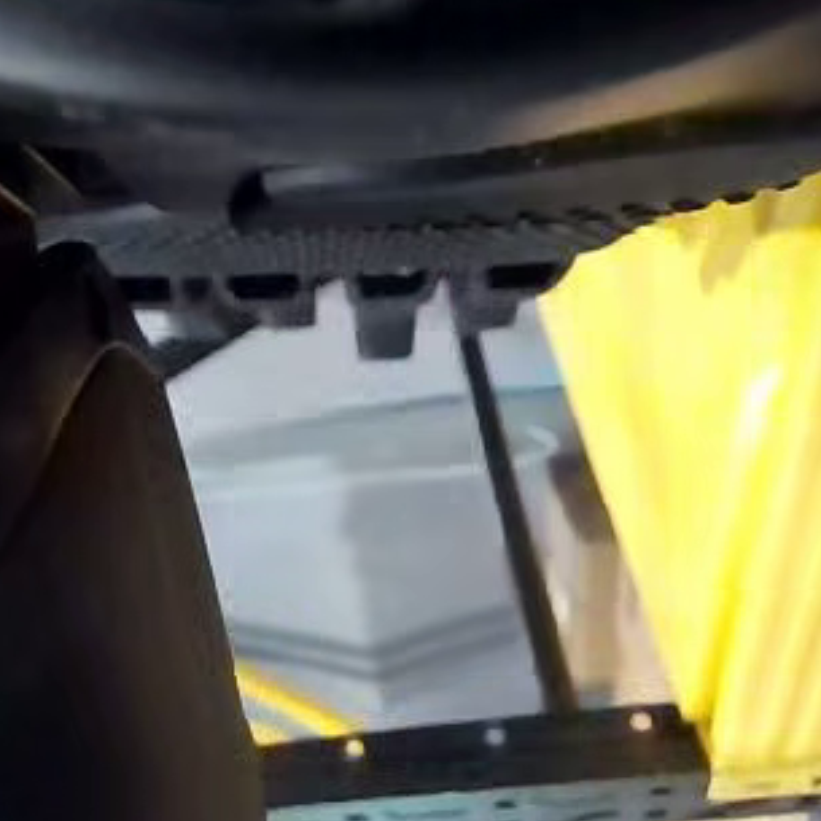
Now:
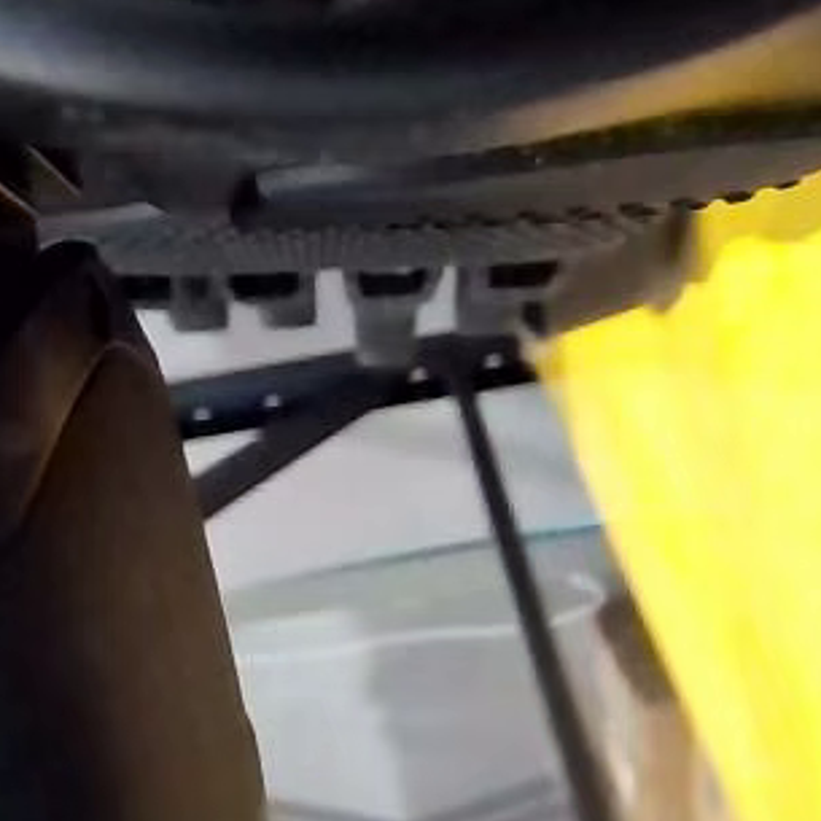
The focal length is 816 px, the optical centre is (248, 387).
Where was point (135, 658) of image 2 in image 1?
on the gripper
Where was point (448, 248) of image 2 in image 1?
on the gripper
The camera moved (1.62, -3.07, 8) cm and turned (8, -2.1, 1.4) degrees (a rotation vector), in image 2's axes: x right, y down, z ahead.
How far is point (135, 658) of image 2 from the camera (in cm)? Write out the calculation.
Match in image 1: it moves with the camera, so can't triangulate
Depth ≈ 6.8 cm
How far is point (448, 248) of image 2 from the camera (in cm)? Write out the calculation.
Match in image 1: it moves with the camera, so can't triangulate
Depth ≈ 8.2 cm
